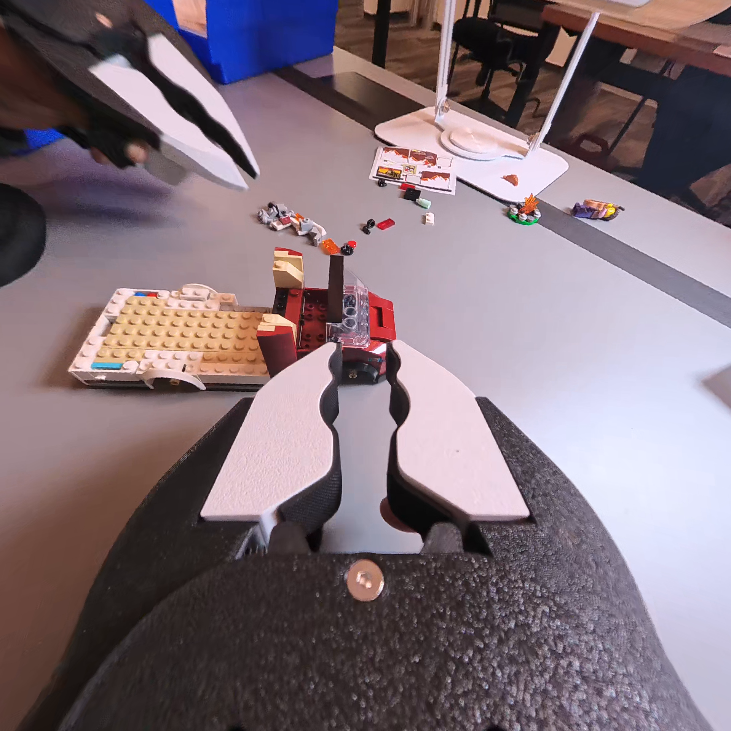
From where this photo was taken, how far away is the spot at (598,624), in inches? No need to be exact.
2 in
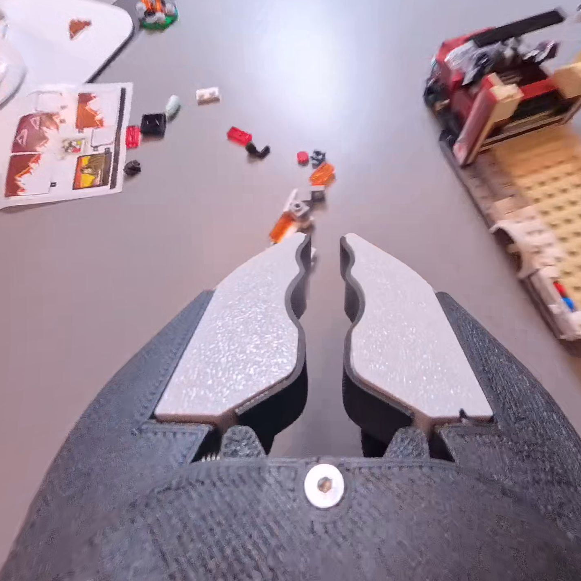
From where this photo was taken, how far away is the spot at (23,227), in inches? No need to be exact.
9 in
